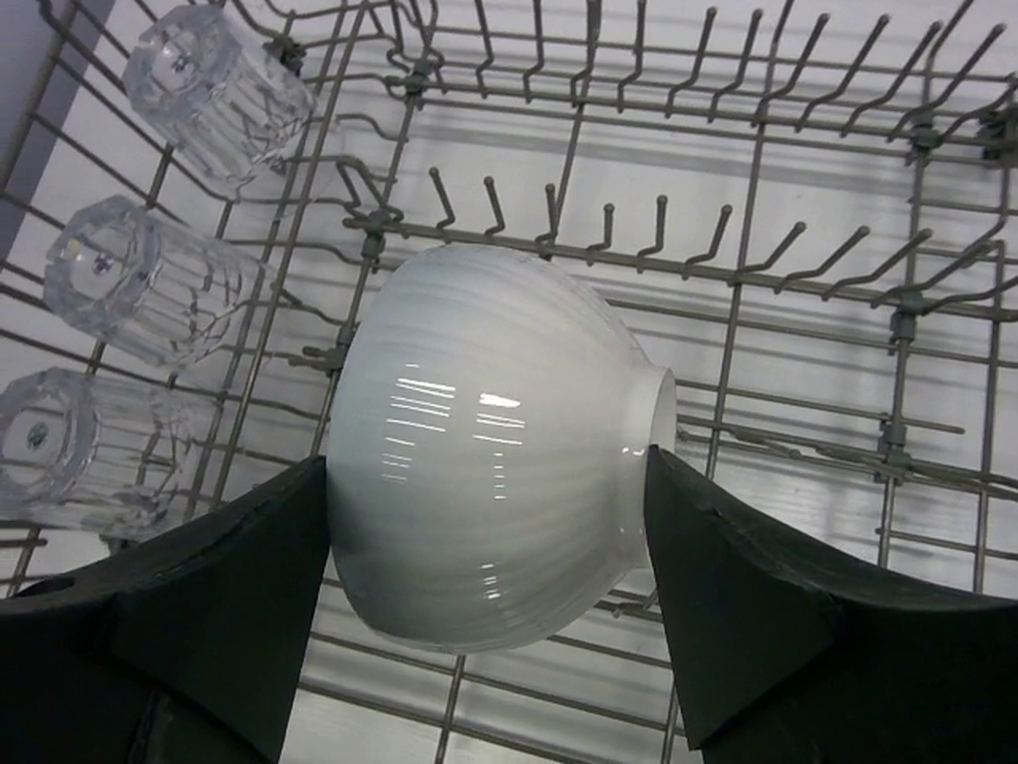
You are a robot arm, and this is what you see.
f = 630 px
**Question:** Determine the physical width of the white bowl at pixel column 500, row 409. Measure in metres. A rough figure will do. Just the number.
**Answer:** 0.07

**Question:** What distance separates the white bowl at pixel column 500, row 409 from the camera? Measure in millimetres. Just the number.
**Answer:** 136

